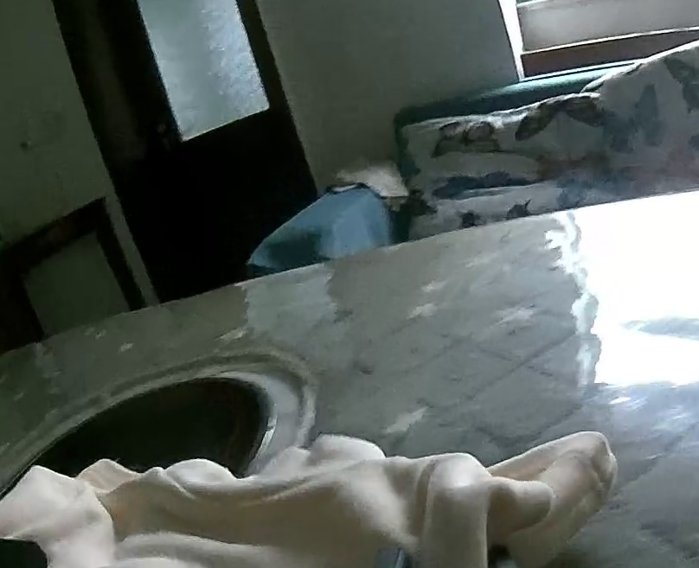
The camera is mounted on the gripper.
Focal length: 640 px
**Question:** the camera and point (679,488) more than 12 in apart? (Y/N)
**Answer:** N

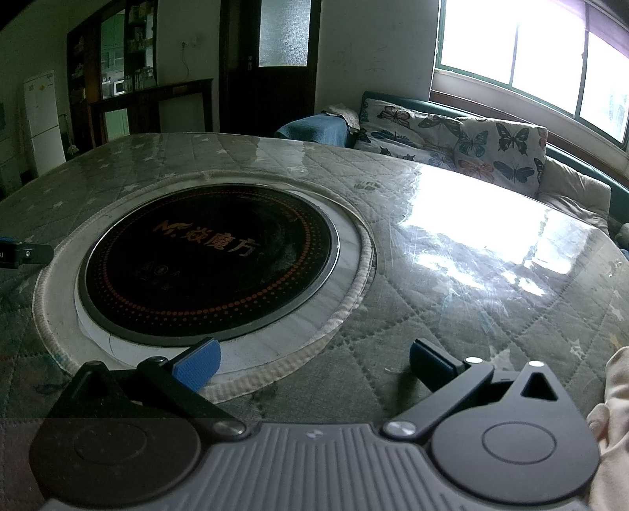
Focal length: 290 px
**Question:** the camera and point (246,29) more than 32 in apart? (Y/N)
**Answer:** Y

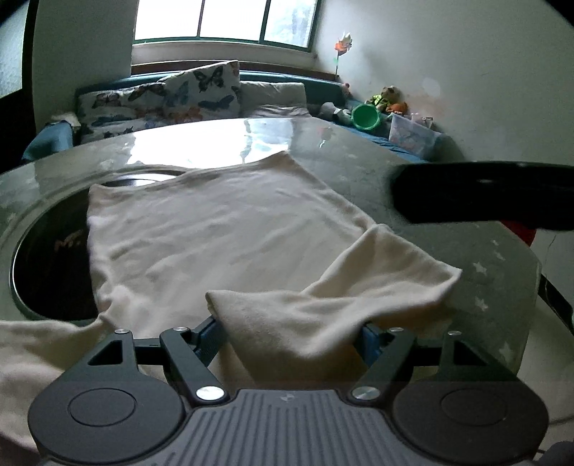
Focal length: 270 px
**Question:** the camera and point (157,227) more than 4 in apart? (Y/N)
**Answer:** Y

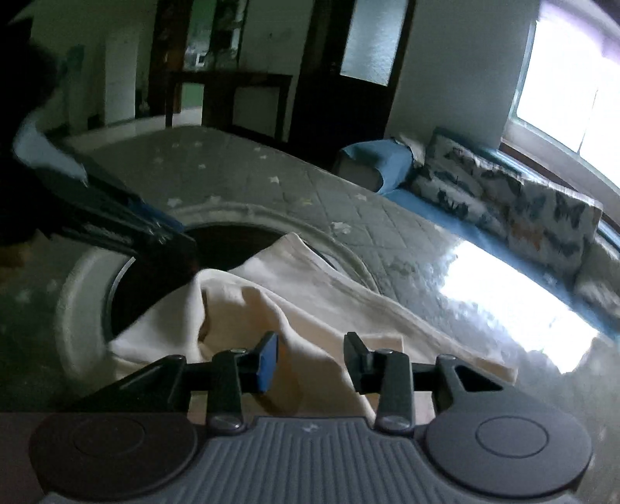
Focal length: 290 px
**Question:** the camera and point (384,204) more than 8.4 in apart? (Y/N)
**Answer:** Y

